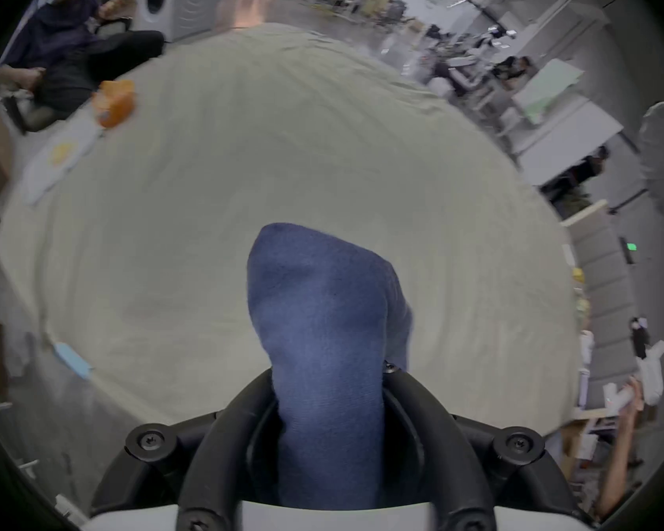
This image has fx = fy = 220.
Question: The point at (184, 193) further away than the point at (515, 299)? Return JSON.
Answer: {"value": false}

Question: The point at (290, 105) further away than the point at (470, 225)? Return JSON.
Answer: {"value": false}

Question: The point at (216, 193) further away than the point at (478, 225)? Return JSON.
Answer: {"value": false}

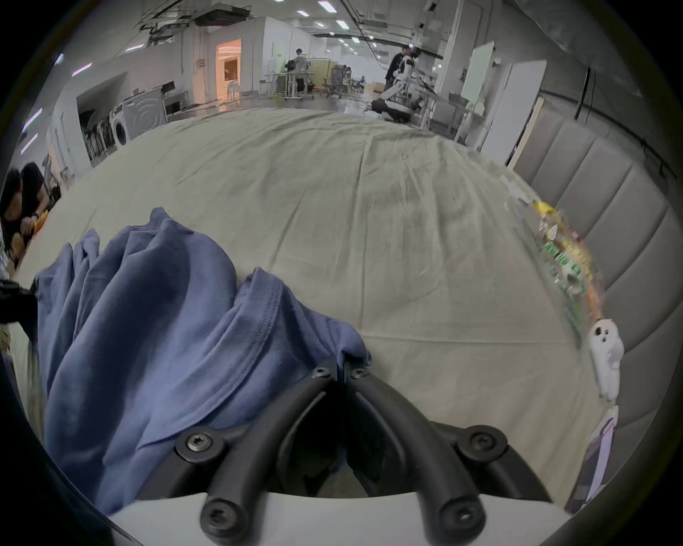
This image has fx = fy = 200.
Question: The point at (299, 102) further away than the point at (307, 224)? Return JSON.
Answer: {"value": true}

Question: The point at (377, 184) further away than the point at (280, 191)? Return JSON.
Answer: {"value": true}

Question: The point at (474, 254) further away than the point at (434, 338)? Return JSON.
Answer: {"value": true}

